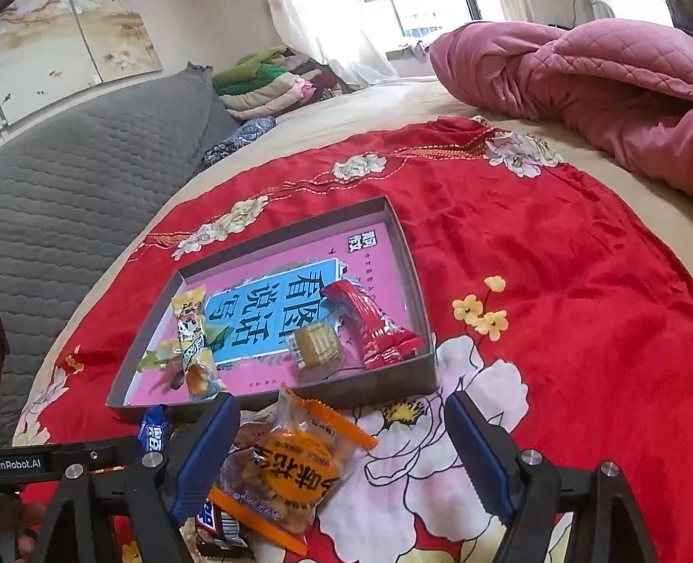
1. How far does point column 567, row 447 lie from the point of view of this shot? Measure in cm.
Approx. 10.7cm
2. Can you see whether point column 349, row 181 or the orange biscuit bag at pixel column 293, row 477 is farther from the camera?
Point column 349, row 181
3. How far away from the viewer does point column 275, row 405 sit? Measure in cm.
Approx. 17.1cm
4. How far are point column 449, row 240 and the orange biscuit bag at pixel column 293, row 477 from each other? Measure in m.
Approx. 0.235m
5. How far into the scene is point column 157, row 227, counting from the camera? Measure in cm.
Approx. 65.0cm
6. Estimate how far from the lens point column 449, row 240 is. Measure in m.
Approx. 0.274m
